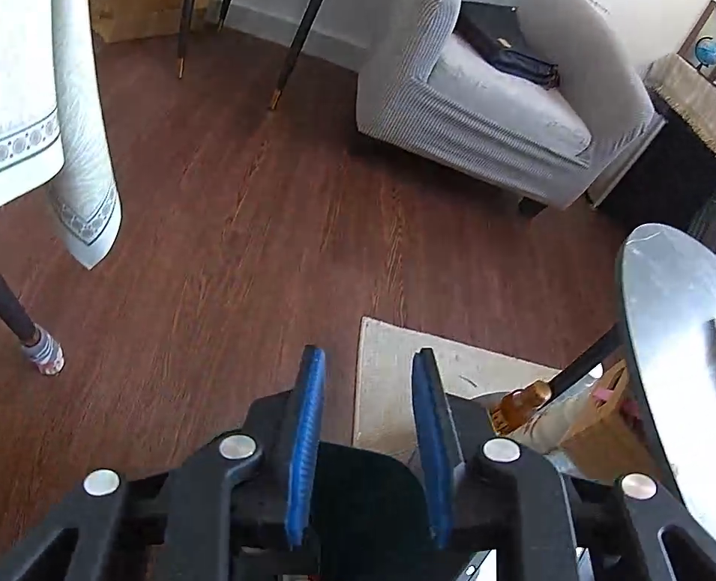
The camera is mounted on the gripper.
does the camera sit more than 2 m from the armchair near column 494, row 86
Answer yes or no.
no
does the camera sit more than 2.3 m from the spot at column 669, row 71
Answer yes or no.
no
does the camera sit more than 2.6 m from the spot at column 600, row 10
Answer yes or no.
no
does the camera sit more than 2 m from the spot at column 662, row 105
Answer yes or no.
no
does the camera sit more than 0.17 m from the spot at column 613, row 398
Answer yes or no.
yes
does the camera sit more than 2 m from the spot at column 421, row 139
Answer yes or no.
no
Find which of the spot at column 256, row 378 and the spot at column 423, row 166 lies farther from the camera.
spot at column 423, row 166
